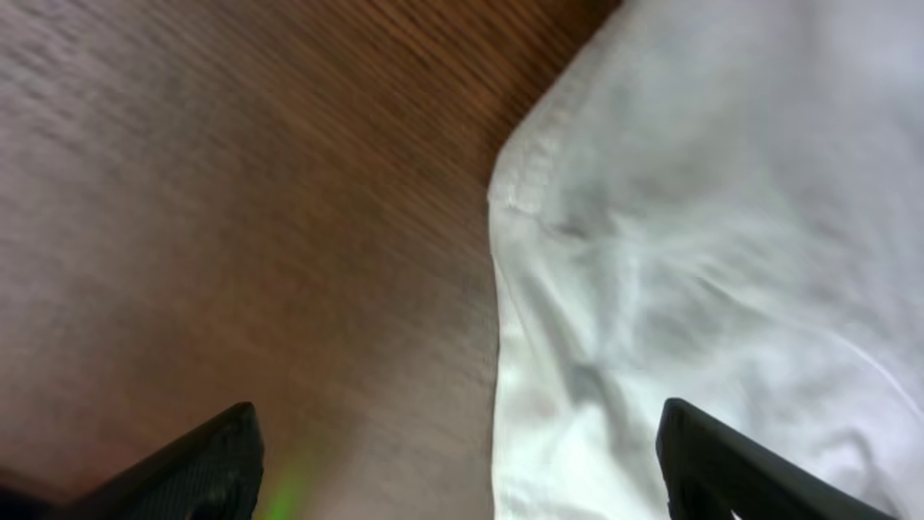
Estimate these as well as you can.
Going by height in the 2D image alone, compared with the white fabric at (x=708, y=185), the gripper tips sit lower.
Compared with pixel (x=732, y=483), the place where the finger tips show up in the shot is higher.
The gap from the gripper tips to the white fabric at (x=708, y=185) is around 7.8 cm.
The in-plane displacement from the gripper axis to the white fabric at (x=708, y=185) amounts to 5.7 cm right and 4.1 cm up.
